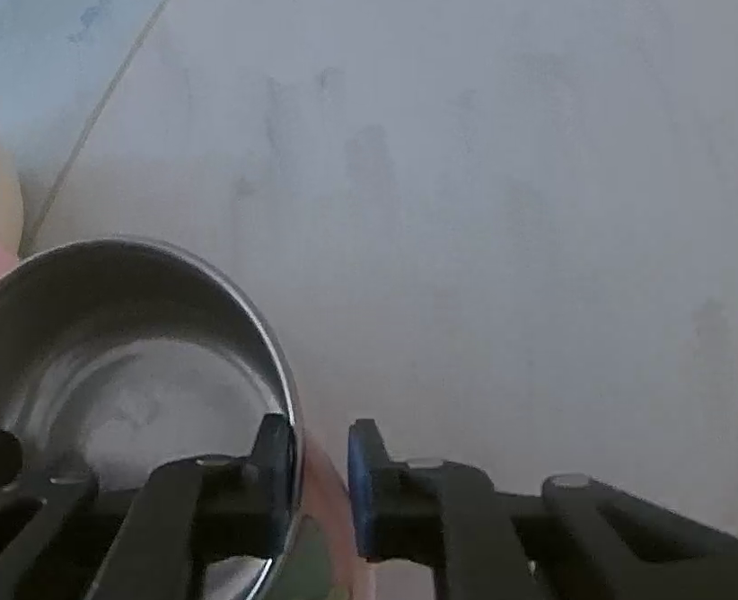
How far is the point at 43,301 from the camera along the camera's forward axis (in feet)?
0.576

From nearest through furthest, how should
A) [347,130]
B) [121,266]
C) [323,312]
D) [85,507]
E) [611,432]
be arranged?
1. [85,507]
2. [121,266]
3. [611,432]
4. [323,312]
5. [347,130]

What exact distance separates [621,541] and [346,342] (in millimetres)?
171

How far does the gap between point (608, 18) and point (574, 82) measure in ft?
0.140

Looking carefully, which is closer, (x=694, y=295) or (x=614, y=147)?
(x=694, y=295)

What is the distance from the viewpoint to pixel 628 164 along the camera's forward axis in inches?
9.66

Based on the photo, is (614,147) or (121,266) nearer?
(121,266)

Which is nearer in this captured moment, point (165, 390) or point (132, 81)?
point (165, 390)

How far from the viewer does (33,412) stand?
0.612 feet

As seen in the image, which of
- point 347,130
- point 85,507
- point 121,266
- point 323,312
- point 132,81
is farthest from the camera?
point 132,81

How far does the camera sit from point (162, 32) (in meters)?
0.302

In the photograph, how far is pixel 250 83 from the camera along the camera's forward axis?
0.927 feet

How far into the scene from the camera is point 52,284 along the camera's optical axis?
17.2cm

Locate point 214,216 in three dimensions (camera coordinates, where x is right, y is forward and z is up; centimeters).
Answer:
(-6.2, 26.4, 3.4)

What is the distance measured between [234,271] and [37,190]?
0.114m

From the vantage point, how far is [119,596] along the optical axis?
0.060 meters

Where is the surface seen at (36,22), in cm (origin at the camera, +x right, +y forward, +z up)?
(-18.7, 32.2, 15.8)

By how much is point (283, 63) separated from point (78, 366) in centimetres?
16.6

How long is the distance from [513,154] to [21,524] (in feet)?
0.727

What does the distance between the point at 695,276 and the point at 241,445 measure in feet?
0.561

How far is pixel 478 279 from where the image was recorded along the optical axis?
24.0 cm

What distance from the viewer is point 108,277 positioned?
176mm

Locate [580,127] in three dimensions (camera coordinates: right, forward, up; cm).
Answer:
(8.6, 25.4, 6.8)
